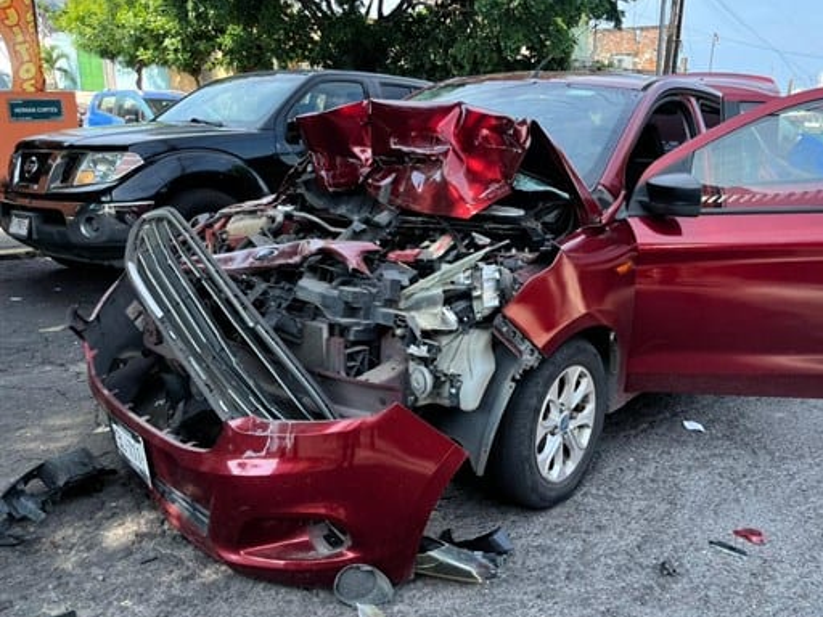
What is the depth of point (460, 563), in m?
2.64
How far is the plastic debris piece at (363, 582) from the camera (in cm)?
248.4
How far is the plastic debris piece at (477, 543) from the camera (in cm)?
278.9
